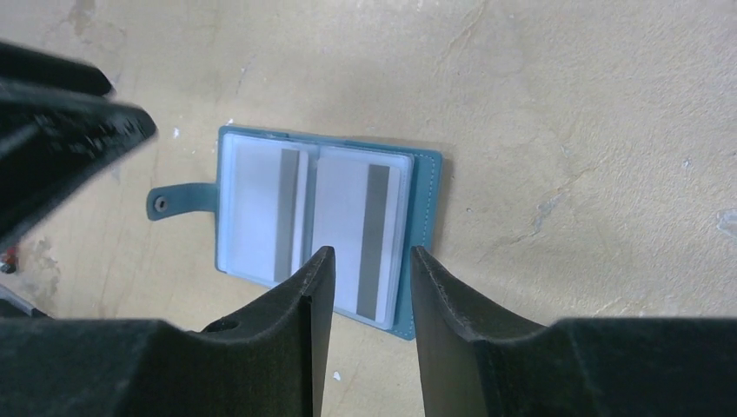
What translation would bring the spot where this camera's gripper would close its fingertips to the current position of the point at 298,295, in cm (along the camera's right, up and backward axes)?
(-1.7, -0.5, 5.7)

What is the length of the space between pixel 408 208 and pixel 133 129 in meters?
0.126

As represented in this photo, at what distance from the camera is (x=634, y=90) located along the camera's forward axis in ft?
0.522

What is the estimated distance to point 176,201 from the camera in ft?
0.790

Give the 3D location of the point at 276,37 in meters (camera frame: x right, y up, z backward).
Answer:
(-0.061, 0.110, -0.233)

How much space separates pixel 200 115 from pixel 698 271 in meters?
0.300

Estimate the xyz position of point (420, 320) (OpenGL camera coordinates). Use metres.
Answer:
(0.013, -0.031, -0.113)

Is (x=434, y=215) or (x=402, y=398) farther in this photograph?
(x=402, y=398)

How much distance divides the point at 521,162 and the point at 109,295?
0.372 metres

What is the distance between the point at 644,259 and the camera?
165 millimetres

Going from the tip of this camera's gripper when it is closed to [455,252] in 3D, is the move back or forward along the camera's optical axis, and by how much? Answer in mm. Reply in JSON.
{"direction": "forward", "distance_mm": 51}

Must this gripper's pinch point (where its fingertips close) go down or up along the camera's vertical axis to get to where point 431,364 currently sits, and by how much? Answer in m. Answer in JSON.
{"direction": "down", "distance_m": 0.021}

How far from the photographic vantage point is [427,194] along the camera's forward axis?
0.636 feet

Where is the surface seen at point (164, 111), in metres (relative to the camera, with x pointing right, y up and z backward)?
(-0.160, 0.079, -0.284)

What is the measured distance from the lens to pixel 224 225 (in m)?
0.256

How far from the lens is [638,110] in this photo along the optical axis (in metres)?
0.159

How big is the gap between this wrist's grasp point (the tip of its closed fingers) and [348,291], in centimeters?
7.4

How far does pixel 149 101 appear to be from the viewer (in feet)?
0.951

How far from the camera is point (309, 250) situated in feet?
0.749

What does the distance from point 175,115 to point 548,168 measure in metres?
0.259

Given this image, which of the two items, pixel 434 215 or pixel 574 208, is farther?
pixel 434 215

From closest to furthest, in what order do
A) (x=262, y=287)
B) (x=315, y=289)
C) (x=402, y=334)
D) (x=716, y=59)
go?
(x=315, y=289) → (x=716, y=59) → (x=402, y=334) → (x=262, y=287)

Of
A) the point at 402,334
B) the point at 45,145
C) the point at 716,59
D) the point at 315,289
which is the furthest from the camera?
the point at 402,334

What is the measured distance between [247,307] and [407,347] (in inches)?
6.00

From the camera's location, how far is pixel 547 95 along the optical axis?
0.174 m

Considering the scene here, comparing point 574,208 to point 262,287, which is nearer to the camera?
point 574,208

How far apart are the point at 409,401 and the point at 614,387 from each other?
217 mm
